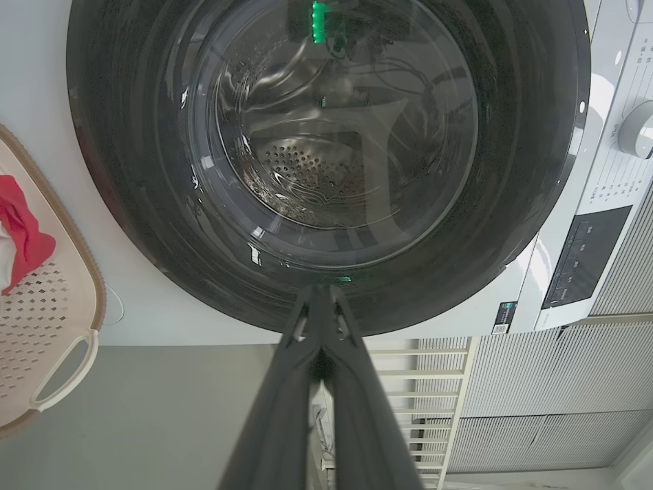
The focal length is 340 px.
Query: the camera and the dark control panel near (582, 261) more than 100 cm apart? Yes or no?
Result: no
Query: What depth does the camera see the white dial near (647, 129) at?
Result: ~31.8 cm
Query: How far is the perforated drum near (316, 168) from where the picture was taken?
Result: ~39.6 cm
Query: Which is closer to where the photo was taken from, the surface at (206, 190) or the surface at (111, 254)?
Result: the surface at (206, 190)
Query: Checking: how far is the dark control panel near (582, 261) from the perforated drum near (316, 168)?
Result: ~35.5 cm
